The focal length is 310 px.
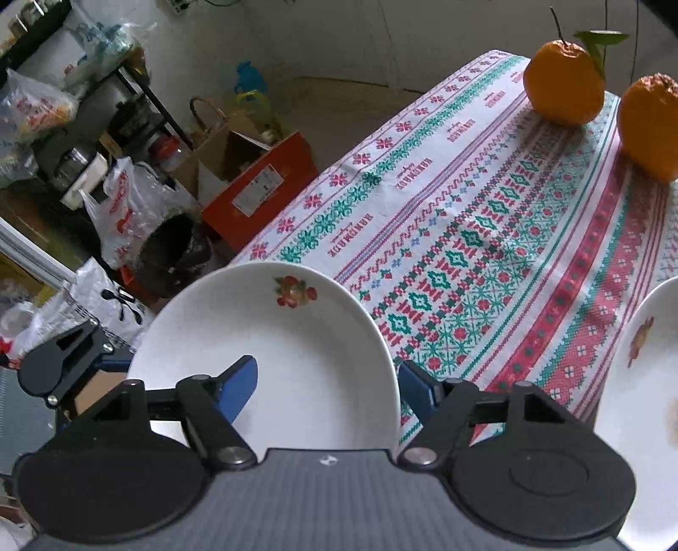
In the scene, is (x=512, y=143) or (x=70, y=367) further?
(x=512, y=143)

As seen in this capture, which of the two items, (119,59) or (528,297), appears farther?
(119,59)

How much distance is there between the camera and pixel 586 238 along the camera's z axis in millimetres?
153

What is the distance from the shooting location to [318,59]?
119.6 centimetres

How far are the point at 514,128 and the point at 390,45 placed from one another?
1.02 m

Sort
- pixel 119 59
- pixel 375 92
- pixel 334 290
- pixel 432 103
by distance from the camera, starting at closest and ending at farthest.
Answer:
pixel 334 290, pixel 432 103, pixel 119 59, pixel 375 92

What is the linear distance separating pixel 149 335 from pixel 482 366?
0.21m

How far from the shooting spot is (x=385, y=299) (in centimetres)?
18.5

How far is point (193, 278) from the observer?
0.77 metres

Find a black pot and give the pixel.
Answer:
(174, 254)

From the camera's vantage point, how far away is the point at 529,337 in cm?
14.5

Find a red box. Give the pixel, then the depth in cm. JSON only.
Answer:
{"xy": [263, 187], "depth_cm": 71.6}

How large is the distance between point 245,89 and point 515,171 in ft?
4.79

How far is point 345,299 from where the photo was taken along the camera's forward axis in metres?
0.15

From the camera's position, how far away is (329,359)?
17.0 centimetres

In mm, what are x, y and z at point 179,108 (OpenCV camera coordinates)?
(-718, -880, 1214)

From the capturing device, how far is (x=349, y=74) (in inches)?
46.18

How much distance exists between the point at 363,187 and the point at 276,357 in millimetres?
140

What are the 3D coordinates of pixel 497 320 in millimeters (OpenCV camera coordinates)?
(93, 16, 156)
